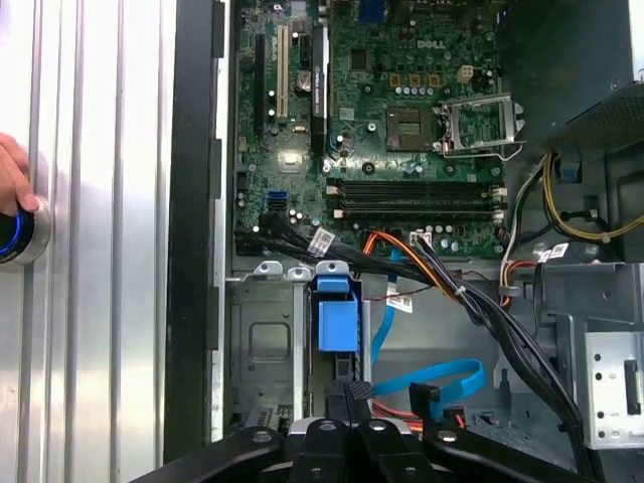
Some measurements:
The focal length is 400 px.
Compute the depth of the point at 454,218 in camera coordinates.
Roughly 36 centimetres.
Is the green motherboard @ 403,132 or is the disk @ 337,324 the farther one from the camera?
The green motherboard.
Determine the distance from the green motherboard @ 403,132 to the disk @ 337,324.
Roughly 22 centimetres.
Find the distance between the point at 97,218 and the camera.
Roughly 37 centimetres.
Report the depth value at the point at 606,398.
Roughly 21 centimetres.
